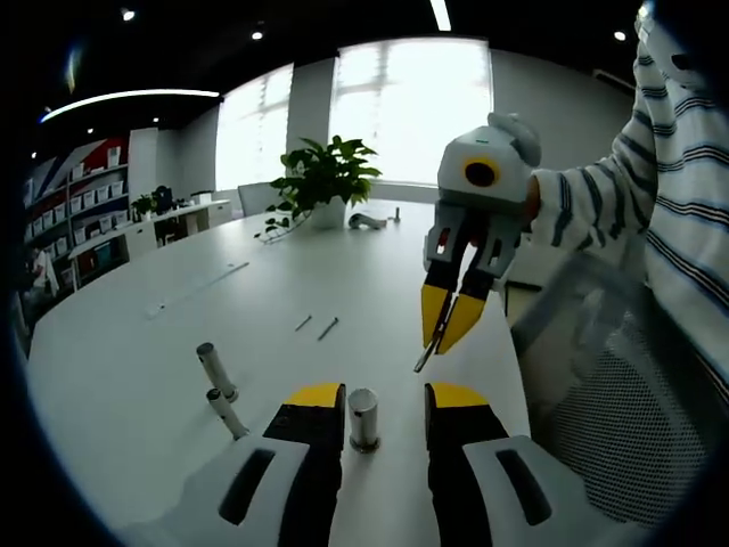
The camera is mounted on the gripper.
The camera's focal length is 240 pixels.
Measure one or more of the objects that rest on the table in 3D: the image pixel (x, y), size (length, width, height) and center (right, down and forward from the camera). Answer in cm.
metal cylinder: [362, 402]; [2.0, 1.7, 6.4]; [-0.2, 11.2, 15.5] cm

